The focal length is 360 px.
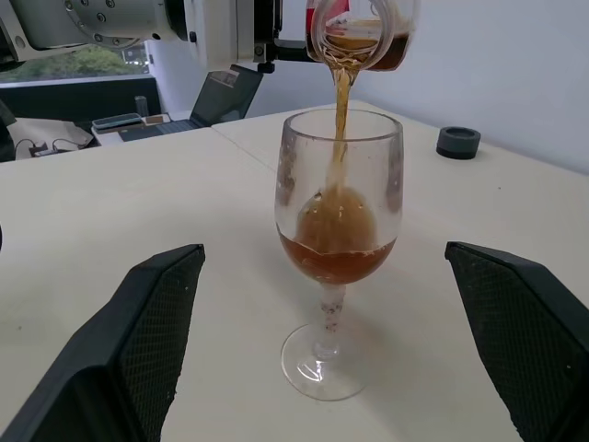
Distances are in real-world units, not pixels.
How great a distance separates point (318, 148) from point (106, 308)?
132 mm

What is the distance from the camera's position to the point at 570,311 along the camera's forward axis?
0.06m

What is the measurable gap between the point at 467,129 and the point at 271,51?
504 mm

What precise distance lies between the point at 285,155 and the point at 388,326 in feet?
0.57

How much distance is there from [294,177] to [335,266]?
0.06 metres

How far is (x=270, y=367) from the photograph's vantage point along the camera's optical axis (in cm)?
25.9

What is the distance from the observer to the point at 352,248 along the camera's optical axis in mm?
201

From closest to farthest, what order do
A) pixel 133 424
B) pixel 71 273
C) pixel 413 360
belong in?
pixel 133 424, pixel 413 360, pixel 71 273

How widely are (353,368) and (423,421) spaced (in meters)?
0.05

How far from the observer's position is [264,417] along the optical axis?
0.749 ft

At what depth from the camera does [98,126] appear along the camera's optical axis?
1.08m

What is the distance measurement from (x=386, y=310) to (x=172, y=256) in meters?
0.26

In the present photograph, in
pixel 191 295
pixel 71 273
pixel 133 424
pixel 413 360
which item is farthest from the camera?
pixel 71 273

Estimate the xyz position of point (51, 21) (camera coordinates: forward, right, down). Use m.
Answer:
(0.252, -0.169, -0.141)

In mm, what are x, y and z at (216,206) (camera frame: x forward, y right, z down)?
(456, -93, -18)

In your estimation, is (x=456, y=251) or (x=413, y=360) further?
(x=413, y=360)

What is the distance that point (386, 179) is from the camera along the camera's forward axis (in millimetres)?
191

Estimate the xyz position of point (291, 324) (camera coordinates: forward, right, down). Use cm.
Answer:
(29.3, 0.0, 8.3)

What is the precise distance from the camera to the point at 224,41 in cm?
19.9

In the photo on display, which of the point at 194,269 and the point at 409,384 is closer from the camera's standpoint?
the point at 194,269

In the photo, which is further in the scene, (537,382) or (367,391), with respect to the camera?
(367,391)

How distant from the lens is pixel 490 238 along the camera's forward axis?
1.311 feet

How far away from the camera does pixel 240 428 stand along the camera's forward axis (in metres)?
0.22
